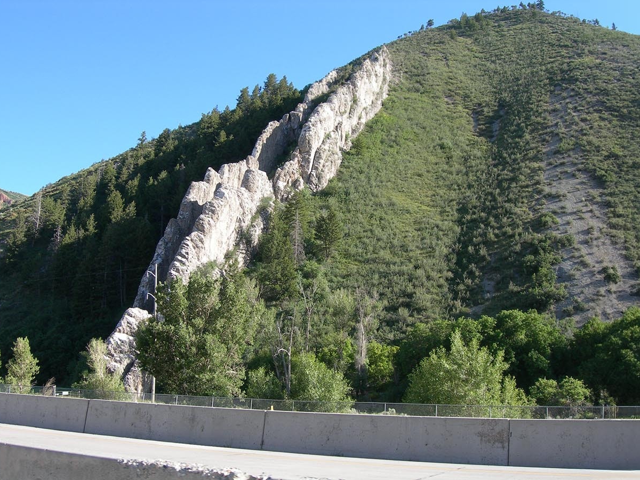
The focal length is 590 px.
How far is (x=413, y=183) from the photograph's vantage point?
2916 inches

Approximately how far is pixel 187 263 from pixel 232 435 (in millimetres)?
36974

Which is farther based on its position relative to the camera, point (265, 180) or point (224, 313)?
point (265, 180)

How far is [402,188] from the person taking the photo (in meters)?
72.9

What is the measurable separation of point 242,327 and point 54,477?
27.4 meters

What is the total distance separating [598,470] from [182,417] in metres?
10.7

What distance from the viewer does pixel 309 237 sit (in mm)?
62614

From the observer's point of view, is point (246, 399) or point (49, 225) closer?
point (246, 399)

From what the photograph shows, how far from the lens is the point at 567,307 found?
4720 cm

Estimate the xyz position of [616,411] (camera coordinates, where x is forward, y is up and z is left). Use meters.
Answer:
(15.15, -4.27, -7.36)

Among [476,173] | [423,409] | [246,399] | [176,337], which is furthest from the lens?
[476,173]

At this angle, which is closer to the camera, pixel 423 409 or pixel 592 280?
pixel 423 409

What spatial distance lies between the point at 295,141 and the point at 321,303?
29.9 m

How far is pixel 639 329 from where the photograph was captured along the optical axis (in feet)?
123

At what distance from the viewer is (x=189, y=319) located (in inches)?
1366

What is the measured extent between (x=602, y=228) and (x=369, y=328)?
25.5 m

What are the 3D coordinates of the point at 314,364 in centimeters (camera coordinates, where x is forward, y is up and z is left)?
(4053, -854, 37)

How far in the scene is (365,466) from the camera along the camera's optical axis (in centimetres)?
1237

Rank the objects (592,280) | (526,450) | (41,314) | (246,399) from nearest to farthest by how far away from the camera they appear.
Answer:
(526,450) < (246,399) < (592,280) < (41,314)

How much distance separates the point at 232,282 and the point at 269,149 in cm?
3962

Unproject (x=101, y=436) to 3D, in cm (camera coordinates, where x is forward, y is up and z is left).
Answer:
(1732, -592, 658)

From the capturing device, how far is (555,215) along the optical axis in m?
60.8

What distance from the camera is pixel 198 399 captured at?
2027cm
